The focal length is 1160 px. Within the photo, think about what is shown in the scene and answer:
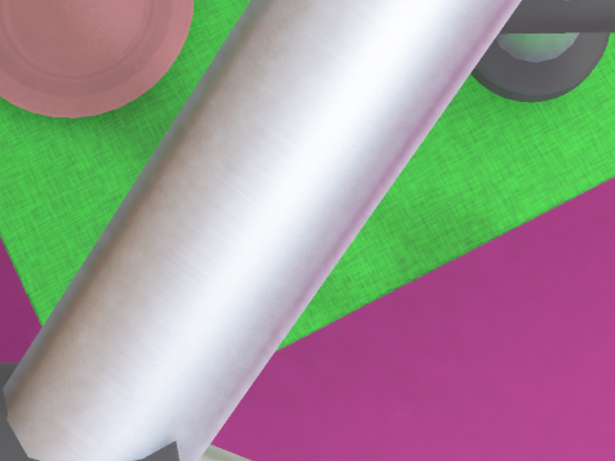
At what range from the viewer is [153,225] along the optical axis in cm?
37.4

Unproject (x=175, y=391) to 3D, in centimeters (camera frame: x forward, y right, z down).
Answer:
(38.5, -4.3, 5.3)

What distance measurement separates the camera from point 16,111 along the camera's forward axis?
972mm

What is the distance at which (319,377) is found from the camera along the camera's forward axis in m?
1.758

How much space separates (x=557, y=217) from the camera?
176.7 centimetres

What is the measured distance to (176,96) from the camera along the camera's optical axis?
0.967 meters

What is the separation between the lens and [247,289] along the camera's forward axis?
0.372 meters

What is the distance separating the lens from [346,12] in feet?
1.122

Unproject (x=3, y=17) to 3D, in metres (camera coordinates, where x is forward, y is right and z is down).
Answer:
(0.976, -0.254, -0.178)

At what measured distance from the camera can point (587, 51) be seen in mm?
919

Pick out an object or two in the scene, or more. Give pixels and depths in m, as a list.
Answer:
- plate [74, 1]: 0.976 m
